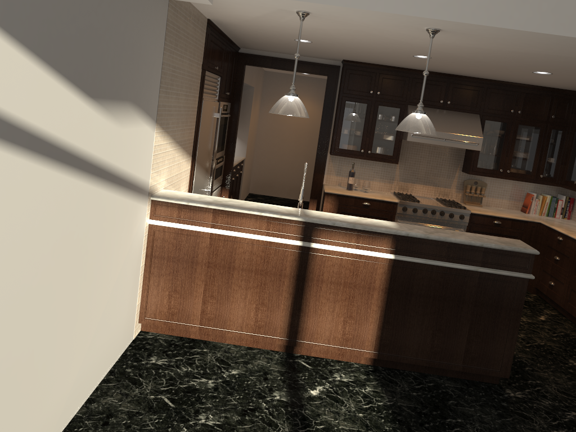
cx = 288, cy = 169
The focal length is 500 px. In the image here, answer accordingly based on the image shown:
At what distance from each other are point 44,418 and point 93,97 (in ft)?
5.20

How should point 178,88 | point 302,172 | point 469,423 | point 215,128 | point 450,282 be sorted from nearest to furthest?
1. point 469,423
2. point 450,282
3. point 178,88
4. point 215,128
5. point 302,172

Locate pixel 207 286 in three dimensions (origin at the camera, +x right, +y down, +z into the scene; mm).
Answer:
(-603, 880, 3736)

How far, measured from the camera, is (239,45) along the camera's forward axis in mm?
6503

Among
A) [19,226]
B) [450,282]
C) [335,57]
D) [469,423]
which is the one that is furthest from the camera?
[335,57]

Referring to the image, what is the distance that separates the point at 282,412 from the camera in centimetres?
308

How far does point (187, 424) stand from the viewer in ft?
9.30

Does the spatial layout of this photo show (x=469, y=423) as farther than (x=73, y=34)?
Yes

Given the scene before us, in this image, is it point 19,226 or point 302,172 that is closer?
point 19,226

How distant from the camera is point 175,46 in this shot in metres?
3.73

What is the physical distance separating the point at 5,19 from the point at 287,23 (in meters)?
2.91

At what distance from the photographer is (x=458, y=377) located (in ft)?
12.5

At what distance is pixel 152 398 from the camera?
304cm

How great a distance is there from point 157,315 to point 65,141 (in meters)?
1.98

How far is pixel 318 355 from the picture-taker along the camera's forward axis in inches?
151

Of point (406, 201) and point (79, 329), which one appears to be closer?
point (79, 329)

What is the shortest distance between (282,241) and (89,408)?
159cm

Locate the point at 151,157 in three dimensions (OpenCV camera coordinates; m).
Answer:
(-0.97, -0.08, 3.52)

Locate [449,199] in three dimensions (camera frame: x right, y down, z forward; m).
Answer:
(2.22, 0.42, 6.83)

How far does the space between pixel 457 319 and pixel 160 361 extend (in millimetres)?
2173

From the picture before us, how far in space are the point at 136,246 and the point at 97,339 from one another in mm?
697

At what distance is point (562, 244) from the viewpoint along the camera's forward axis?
225 inches

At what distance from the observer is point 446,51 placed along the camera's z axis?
4.67m
